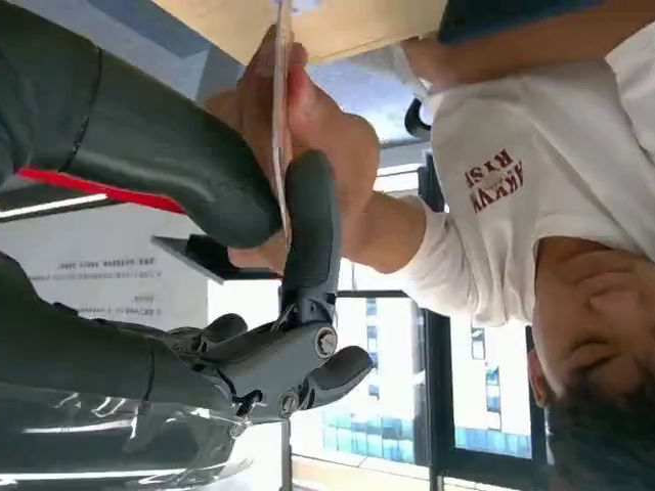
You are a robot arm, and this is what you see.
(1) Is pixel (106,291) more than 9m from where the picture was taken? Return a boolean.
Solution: False
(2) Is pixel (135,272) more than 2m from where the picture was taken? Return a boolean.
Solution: True
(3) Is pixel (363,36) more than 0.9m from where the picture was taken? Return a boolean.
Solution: False
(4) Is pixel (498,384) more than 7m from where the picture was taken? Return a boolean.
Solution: False
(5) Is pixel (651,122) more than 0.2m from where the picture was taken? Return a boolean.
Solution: True
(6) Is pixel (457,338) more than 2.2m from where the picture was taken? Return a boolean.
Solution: True
